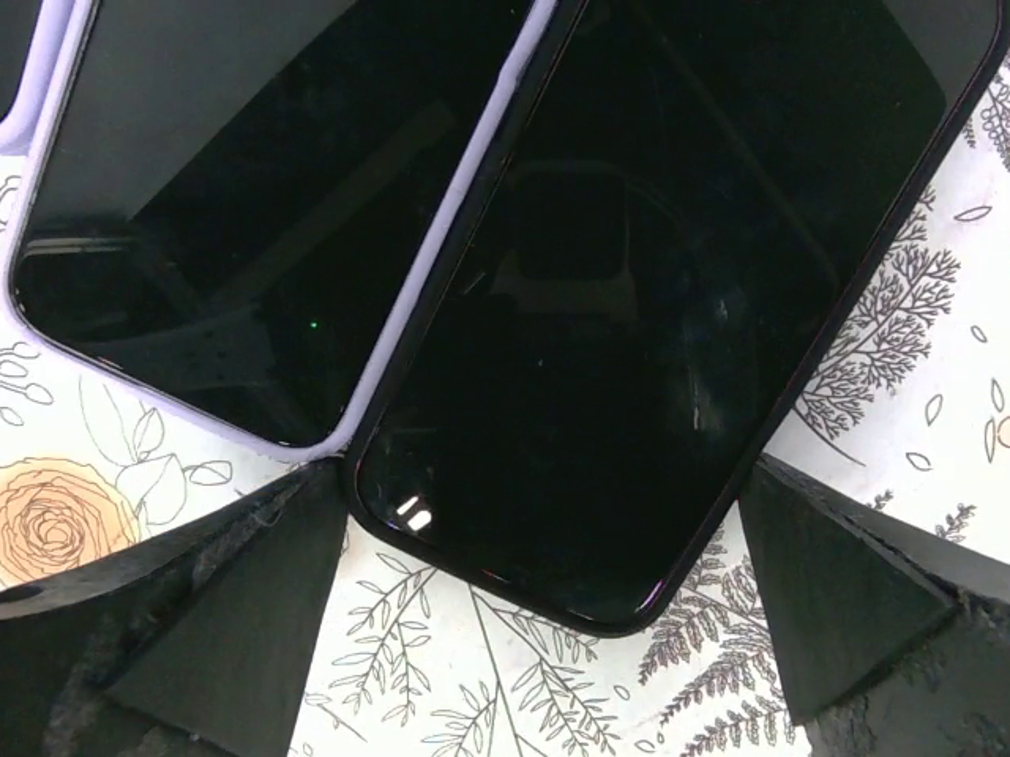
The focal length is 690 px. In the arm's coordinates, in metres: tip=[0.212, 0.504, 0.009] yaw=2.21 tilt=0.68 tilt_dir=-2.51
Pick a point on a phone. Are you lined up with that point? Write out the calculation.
Phone: at (731, 142)
Going straight down, the gripper lands at: (541, 469)
Offset right in the picture ≈ 0.036 m
Offset up in the picture ≈ 0.067 m
Picture right, in the arm's axes = (cos(yaw), sin(yaw)) = (cos(2.21), sin(2.21)) = (-0.597, 0.803)
Picture up, in the arm's axes = (-sin(yaw), cos(yaw)) = (-0.803, -0.597)
Move = offset right × picture right + offset up × picture up = 0.036 × (-0.597, 0.803) + 0.067 × (-0.803, -0.597) = (-0.075, -0.011) m
New position = tip + move = (0.212, 0.504) + (-0.075, -0.011) = (0.137, 0.493) m
Distance to move = √((-0.075)² + (-0.011)²) = 0.076 m
Lined up (within 0.02 m)? 0.076 ≥ 0.02, so no
